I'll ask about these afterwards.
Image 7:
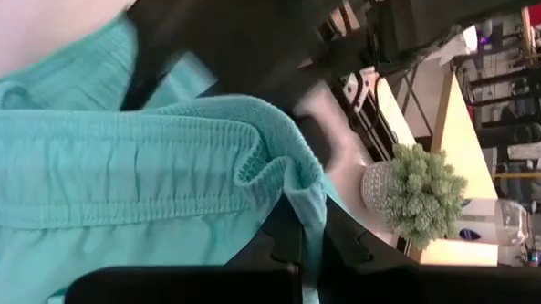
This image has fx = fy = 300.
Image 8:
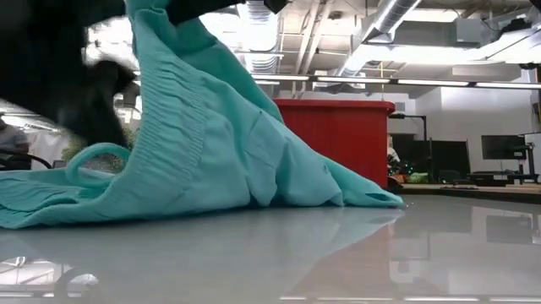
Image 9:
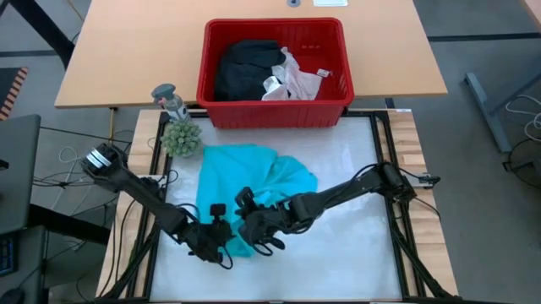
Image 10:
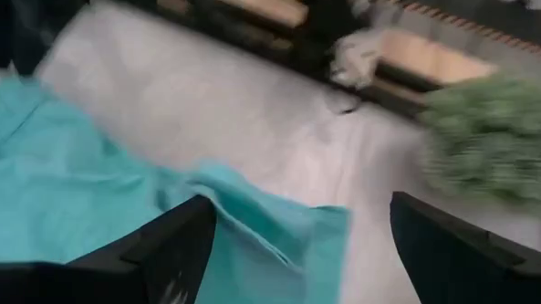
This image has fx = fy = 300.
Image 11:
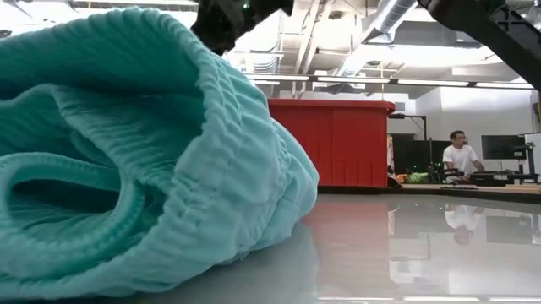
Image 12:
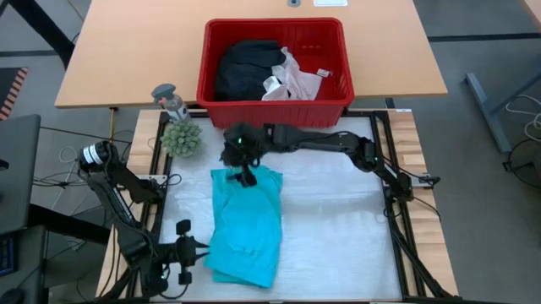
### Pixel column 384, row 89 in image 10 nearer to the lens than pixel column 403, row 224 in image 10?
No

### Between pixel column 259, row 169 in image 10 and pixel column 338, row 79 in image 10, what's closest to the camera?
pixel column 259, row 169 in image 10

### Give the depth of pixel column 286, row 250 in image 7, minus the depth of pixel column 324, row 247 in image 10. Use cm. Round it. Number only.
-25

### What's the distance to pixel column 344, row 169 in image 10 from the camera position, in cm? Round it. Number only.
37

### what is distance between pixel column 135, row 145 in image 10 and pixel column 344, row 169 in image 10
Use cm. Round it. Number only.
25

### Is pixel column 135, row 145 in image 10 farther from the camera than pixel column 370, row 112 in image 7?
No

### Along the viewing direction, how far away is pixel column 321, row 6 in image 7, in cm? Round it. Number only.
16

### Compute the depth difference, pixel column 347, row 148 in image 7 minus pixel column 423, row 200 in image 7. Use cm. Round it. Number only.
9

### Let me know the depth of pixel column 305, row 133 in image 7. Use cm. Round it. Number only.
42

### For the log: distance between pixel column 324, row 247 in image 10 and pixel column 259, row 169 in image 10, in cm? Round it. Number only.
11

